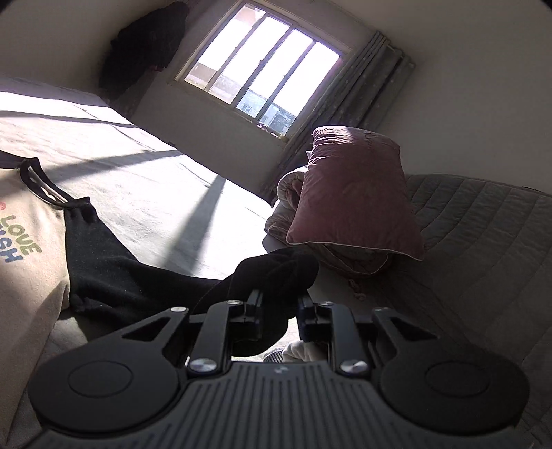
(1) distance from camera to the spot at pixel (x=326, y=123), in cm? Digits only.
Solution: 225.3
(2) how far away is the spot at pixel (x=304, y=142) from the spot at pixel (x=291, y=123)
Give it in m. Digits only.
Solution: 0.403
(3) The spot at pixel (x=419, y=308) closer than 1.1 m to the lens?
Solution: yes
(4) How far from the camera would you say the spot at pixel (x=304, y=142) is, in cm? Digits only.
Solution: 229.1
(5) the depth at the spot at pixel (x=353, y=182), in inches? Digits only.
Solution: 29.7
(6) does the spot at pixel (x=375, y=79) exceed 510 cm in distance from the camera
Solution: no
